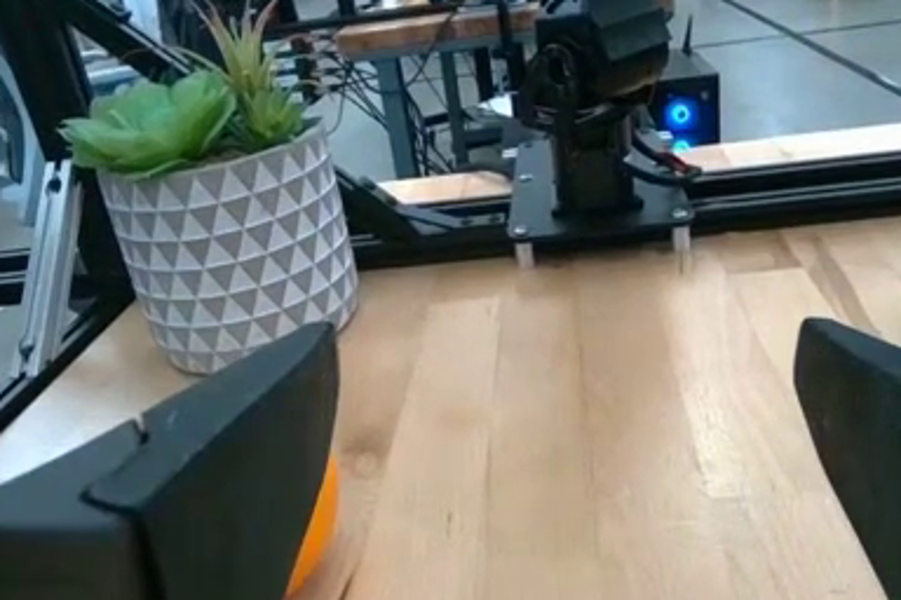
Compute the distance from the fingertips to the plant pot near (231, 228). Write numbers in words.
thirty-four centimetres
